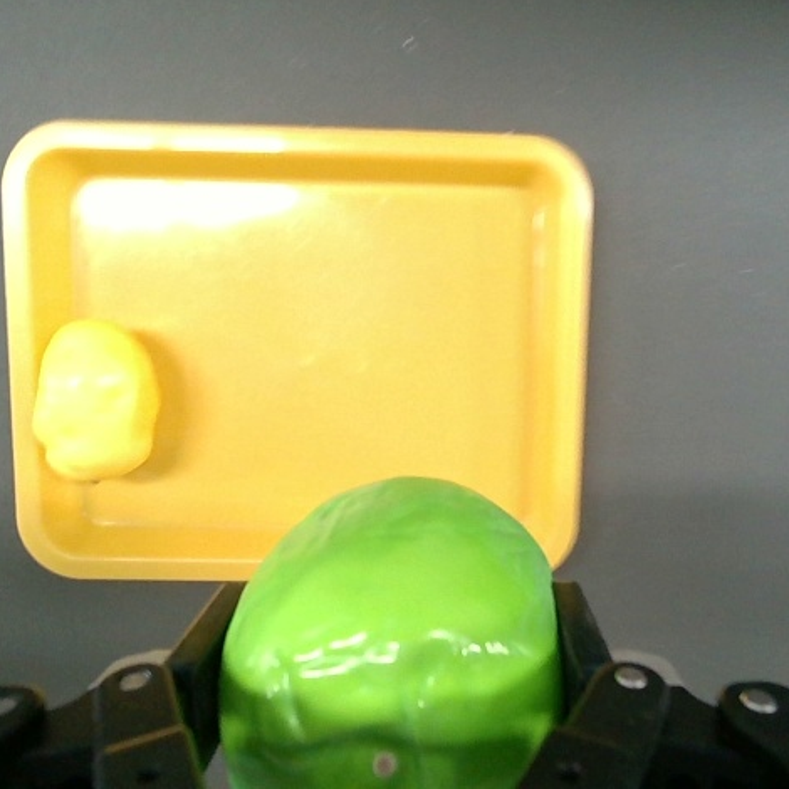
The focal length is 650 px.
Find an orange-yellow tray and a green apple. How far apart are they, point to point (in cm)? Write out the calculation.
Orange-yellow tray: pixel (353, 303), depth ≈ 40.1 cm
Green apple: pixel (390, 658), depth ≈ 12.2 cm
Difference across the image ≈ 11.1 cm
Depth difference = 40.1 - 12.2 = 27.9 cm
Total distance = √(difference across the image² + depth difference²) = √(11.1² + 27.9²) = 30.0 cm
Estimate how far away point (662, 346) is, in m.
0.41
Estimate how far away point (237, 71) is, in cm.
38.5
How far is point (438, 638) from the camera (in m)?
0.12
